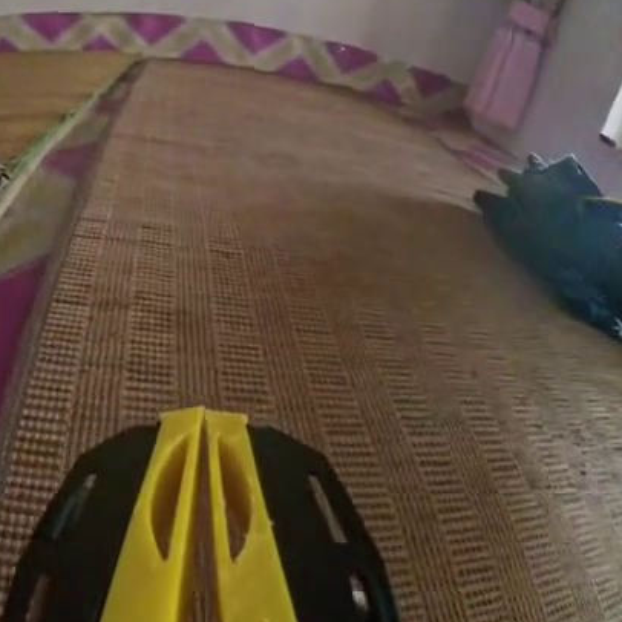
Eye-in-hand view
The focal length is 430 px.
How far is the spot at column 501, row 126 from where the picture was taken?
201.2cm
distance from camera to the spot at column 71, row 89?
95.0cm
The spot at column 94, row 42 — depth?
162.3cm
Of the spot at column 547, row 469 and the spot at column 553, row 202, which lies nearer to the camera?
the spot at column 547, row 469
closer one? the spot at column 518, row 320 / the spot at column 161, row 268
the spot at column 161, row 268
